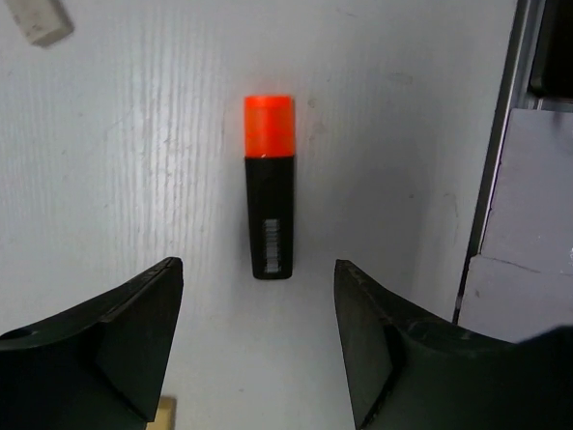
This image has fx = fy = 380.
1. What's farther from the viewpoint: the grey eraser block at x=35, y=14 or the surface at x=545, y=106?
The surface at x=545, y=106, by depth.
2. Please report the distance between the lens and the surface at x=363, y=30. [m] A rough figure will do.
Around 0.21 m.
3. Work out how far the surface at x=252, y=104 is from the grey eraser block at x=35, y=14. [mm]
roughly 119 mm
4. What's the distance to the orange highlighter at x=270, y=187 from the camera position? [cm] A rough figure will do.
The depth is 21 cm.
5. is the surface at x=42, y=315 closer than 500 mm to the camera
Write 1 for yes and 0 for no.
1
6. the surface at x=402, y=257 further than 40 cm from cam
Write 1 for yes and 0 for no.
0
